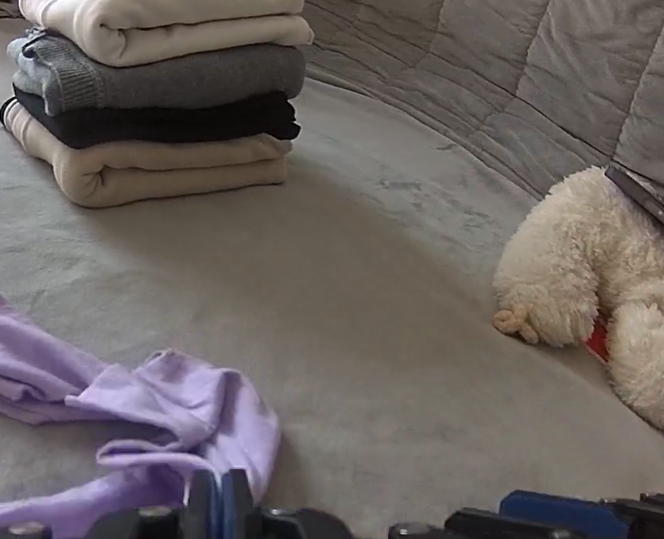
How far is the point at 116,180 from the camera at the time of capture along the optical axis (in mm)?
384

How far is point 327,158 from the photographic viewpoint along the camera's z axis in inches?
21.65

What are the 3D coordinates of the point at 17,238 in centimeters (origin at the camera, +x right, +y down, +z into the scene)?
(-18.5, -2.3, 32.0)

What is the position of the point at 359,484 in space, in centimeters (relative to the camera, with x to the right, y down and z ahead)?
(1.4, 9.4, 25.1)

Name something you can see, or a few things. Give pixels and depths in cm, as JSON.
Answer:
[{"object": "lilac garment", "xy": [1, 339], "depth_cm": 23.8}, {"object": "bed", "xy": [382, 292], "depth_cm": 39.3}]

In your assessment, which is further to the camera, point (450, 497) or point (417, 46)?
point (417, 46)

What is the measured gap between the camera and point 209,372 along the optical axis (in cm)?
25.8

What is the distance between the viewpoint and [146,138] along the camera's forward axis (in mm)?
381

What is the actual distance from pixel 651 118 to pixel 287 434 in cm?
52.1

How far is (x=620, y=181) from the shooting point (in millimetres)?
431

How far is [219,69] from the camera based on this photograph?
0.395 meters

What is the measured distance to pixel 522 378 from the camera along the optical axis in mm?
358

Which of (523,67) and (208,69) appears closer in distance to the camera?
(208,69)

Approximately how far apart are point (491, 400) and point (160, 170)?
26.8cm

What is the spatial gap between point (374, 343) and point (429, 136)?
0.367m

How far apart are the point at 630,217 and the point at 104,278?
15.36 inches

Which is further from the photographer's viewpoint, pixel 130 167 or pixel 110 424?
pixel 130 167

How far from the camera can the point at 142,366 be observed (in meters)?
0.264
